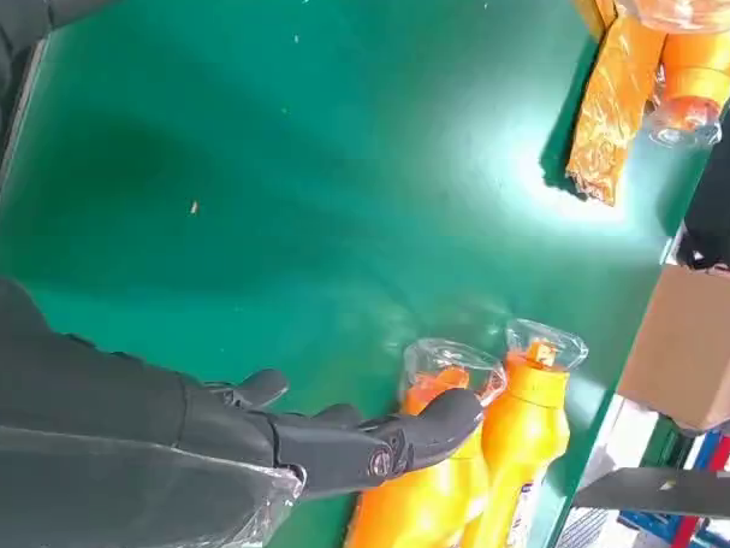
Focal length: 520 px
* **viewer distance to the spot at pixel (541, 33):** 341 mm
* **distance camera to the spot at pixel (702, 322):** 742 mm
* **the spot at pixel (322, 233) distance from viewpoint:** 241 mm
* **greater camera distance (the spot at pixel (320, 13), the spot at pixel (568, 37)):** the spot at pixel (568, 37)
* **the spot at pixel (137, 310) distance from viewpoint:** 182 mm
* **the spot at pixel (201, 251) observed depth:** 195 mm
